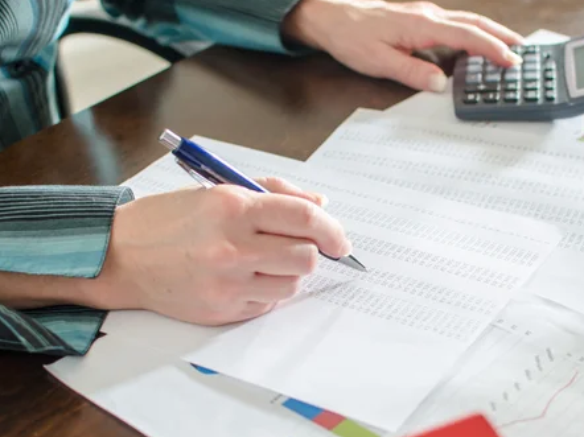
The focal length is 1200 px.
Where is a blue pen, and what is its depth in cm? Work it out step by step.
Location: (222, 173)
Endpoints: (161, 134), (365, 271)
Span in the image = √((365 - 161)² + (271 - 134)²) = 246 px
Actual span ≈ 14.0 cm
Depth = focal length × actual span / span in the image = 1200 × 14.0 / 246 = 68.3 cm
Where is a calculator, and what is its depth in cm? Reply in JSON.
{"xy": [548, 79], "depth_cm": 83.0}
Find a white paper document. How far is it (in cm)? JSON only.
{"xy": [583, 194], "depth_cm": 73.4}
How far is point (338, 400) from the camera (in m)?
0.61
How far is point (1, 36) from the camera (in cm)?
86.1
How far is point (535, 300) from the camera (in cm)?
65.8
